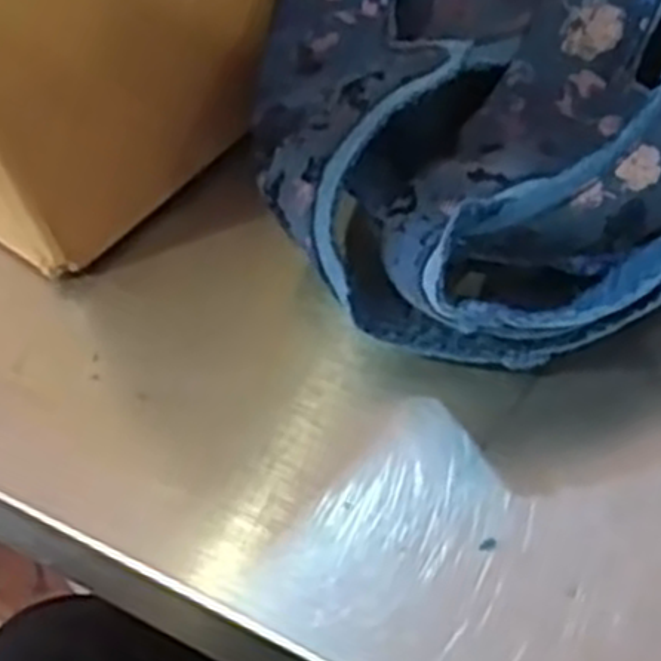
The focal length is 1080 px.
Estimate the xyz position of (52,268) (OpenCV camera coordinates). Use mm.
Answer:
(-96, -22, 388)

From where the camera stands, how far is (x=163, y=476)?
1.637ft

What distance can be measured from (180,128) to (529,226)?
138mm

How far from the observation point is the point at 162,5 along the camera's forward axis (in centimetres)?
35.8

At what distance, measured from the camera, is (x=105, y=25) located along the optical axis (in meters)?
0.348

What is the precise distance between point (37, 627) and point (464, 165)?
0.295 metres

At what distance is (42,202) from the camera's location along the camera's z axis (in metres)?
0.366

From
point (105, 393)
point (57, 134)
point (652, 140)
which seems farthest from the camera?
point (105, 393)

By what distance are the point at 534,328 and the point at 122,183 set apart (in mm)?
162

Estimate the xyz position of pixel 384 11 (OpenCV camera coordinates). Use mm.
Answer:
(19, -113, 379)

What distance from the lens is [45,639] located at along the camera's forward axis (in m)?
0.494

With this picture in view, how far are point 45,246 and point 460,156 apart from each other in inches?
5.72

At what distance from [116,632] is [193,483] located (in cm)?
7.2

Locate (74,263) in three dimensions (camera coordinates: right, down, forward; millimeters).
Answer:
(-88, -24, 388)

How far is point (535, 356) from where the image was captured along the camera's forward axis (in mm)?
329

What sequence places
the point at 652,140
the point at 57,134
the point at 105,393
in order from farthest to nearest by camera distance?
the point at 105,393, the point at 57,134, the point at 652,140

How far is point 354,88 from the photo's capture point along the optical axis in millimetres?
351

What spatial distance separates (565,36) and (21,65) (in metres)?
0.191

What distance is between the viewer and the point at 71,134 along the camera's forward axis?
1.181 feet

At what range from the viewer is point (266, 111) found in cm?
36.3

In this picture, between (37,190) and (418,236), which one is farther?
(37,190)

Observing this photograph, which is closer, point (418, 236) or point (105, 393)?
point (418, 236)

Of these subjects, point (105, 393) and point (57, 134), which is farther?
point (105, 393)
